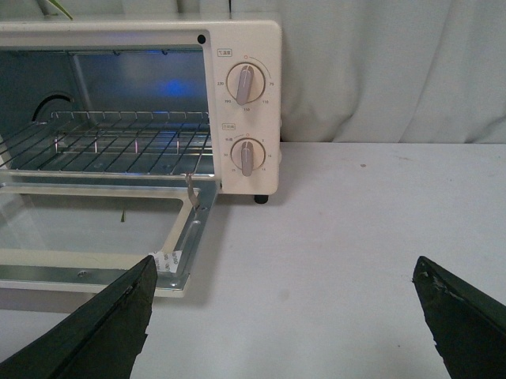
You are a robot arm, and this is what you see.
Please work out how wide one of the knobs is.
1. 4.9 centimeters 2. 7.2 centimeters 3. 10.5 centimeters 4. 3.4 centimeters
4. 3.4 centimeters

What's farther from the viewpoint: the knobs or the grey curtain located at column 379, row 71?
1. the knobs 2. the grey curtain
2. the grey curtain

